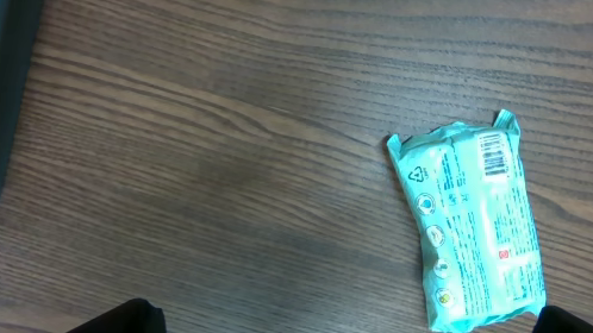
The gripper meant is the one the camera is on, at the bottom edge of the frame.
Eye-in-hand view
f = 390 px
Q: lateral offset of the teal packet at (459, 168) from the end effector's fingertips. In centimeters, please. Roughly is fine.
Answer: right 7 cm
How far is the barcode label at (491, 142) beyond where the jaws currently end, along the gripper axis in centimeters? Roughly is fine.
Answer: 14 cm
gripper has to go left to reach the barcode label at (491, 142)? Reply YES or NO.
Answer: NO
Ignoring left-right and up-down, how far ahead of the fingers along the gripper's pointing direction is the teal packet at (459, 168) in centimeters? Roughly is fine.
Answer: 13 cm
